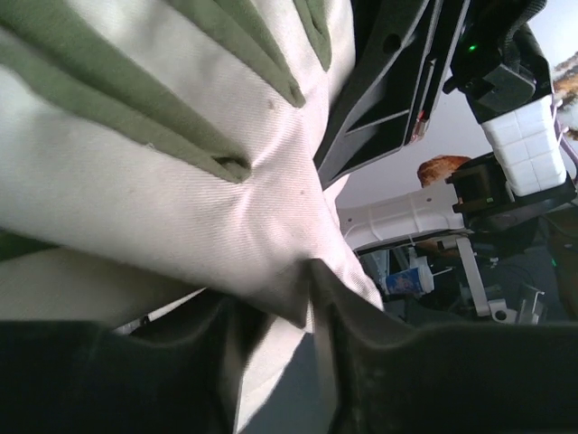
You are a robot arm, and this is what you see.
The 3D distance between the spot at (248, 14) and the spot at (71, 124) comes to 63 millimetres.
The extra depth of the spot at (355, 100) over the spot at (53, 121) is 89 millimetres.
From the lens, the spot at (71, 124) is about 81 millimetres away.
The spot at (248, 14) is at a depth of 109 millimetres.
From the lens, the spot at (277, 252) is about 126 millimetres away.
